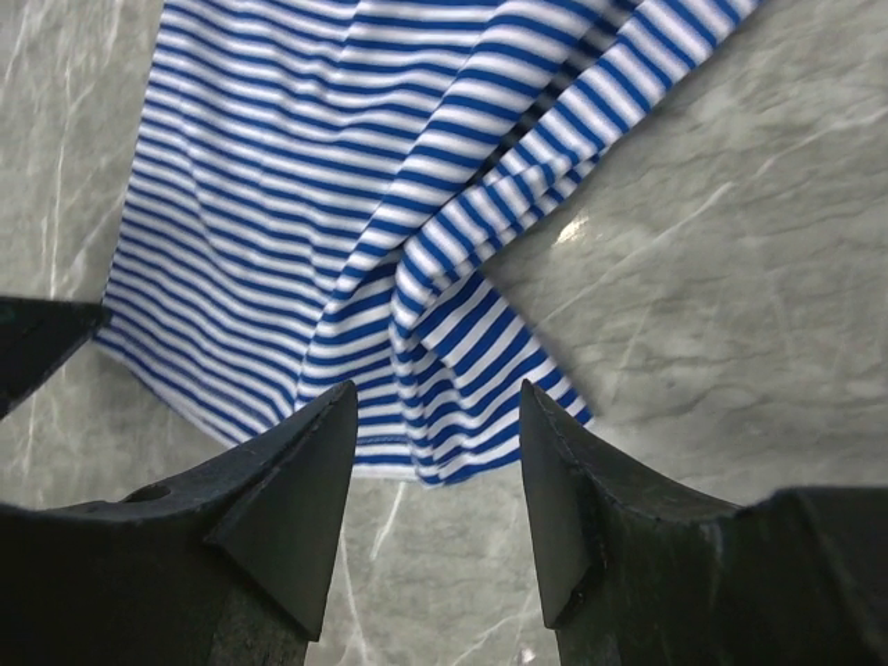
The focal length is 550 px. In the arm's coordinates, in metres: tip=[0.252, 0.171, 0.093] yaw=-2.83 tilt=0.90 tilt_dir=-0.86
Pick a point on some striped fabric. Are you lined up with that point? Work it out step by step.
Striped fabric: at (340, 153)
Spot straight below the gripper: (521, 368)
Offset right in the picture ≈ -0.087 m
Offset up in the picture ≈ 0.092 m
Picture right, in the arm's axes = (cos(yaw), sin(yaw)) = (cos(-2.83), sin(-2.83)) = (-0.952, -0.307)
Picture up, in the arm's axes = (-sin(yaw), cos(yaw)) = (0.307, -0.952)
Move = offset right × picture right + offset up × picture up = -0.087 × (-0.952, -0.307) + 0.092 × (0.307, -0.952) = (0.111, -0.061) m
Target = tip + move = (0.252, 0.171) + (0.111, -0.061) = (0.363, 0.110) m
Distance to move = √(0.111² + (-0.061)²) = 0.127 m
Lined up (within 0.02 m)? 0.127 ≥ 0.02, so no
